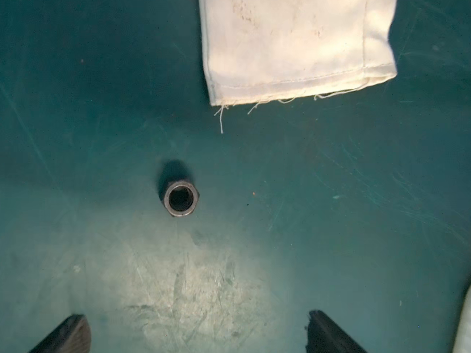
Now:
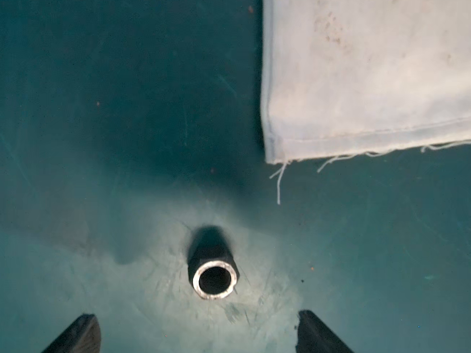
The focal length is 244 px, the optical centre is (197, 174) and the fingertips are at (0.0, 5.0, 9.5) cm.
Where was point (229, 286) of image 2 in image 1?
[192, 203]
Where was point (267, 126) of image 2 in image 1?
[208, 77]
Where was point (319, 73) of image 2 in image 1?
[239, 40]
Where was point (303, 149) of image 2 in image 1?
[234, 93]
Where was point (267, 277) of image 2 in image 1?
[221, 201]
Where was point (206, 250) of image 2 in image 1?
[172, 178]
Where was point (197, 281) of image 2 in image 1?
[167, 199]
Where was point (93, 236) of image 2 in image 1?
[80, 172]
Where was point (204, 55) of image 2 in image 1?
[161, 27]
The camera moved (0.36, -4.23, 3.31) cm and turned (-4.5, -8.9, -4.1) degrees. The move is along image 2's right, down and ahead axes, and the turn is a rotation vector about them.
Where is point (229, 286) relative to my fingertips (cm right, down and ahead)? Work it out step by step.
Same point in image 1: (192, 203)
Lens distortion: small
With the camera's turn undone = (192, 203) rotated by (4.5, 8.9, 4.1) degrees = (229, 185)
Disparity in y = 185 − 286 = -101 px
Pixels from centre = 185 − 174 = 11 px
Depth = (focal length × move down − pixels from centre × move ahead) ÷ disparity = (244 × (-4.23) − 11 × 3.31) ÷ (-101) = (-1032.12 − 36.41) ÷ (-101) = -1068.53 ÷ (-101) = 10.6 cm
Right of the camera ≈ 1.4 cm
Down from the camera ≈ 4.5 cm
Offset = (right, down, depth) − fingertips = (1.4, 4.5, 10.6) − (0.0, 5.0, 9.5) = (1.4, -0.5, 1.1) cm
If I closed now, would that point be between the fingertips? maybe
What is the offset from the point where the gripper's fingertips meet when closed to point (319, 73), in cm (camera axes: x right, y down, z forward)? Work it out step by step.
Same point in image 1: (239, 40)
Lens distortion: small, but non-square pixels can throw off triangulation
Depth by eye ≈ 9.4 cm
Right of the camera ≈ 4.7 cm
Down from the camera ≈ -3.7 cm
Offset = (right, down, depth) − fingertips = (4.7, -3.7, 9.4) − (0.0, 5.0, 9.5) = (4.7, -8.7, -0.1) cm
If I closed now, would that point be between the fingertips? no
